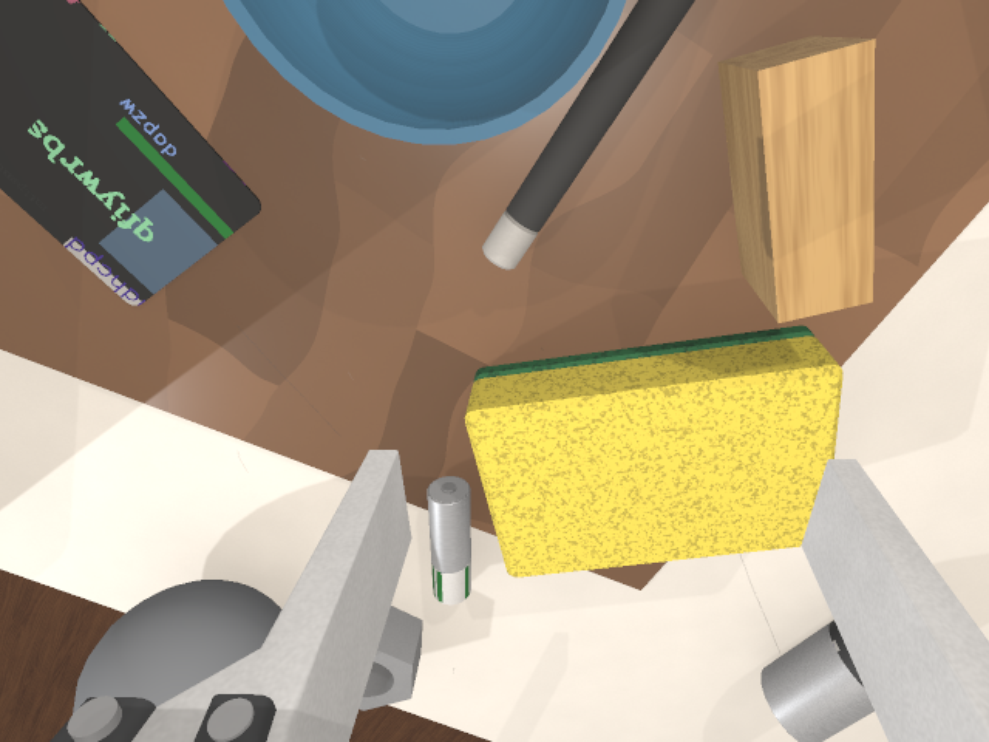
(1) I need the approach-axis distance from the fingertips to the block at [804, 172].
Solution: approximately 39mm
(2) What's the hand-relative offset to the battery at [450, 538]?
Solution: left by 49mm; down by 69mm; forward by 56mm
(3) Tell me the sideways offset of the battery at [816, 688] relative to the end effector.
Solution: right by 89mm
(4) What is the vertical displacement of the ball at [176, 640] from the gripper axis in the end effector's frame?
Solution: down by 88mm
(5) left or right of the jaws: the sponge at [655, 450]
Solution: right
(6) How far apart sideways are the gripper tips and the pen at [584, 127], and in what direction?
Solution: left by 5mm
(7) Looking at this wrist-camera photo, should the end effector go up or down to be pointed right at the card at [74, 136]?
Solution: up
